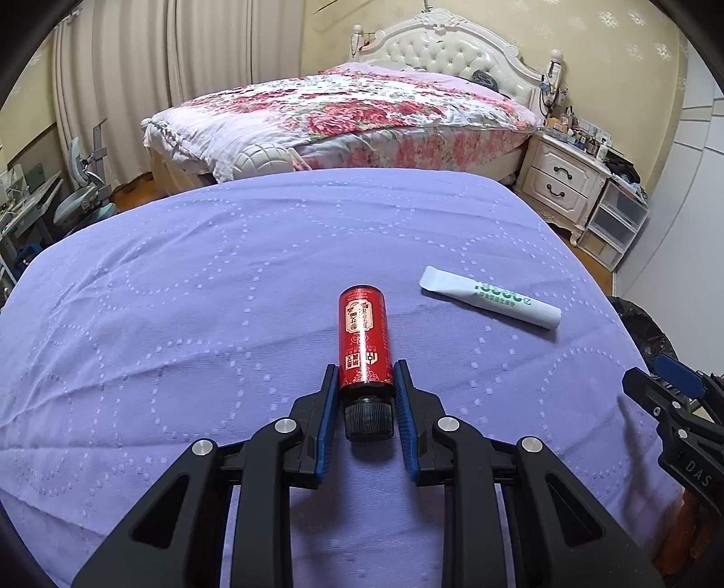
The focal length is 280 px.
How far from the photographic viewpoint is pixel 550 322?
5.72 inches

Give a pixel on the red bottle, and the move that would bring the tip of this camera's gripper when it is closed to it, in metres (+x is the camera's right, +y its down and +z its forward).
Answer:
(364,337), offset (0.000, -0.020, -0.013)

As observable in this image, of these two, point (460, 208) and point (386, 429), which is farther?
point (460, 208)

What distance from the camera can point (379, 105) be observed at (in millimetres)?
556

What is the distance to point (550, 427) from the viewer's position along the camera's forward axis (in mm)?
114

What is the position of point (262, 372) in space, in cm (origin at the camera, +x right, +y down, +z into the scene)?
(-5.2, 3.4, 13.1)

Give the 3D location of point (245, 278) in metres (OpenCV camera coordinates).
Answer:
(-0.079, -0.017, 0.171)

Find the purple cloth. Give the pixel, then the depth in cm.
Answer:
(181,294), 15.9 cm

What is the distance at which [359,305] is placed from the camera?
5.03 inches

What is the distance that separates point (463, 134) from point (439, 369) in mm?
850

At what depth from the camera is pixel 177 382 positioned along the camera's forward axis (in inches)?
4.71

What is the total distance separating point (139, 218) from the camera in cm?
22.2

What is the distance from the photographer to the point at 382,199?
0.794ft

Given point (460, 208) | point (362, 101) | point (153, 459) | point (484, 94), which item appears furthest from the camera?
point (484, 94)

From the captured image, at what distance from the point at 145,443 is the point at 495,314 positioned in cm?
21.6

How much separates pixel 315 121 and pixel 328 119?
3.2cm

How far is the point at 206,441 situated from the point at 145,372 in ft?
0.328

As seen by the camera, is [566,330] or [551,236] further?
[551,236]

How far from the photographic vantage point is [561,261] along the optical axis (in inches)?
8.02
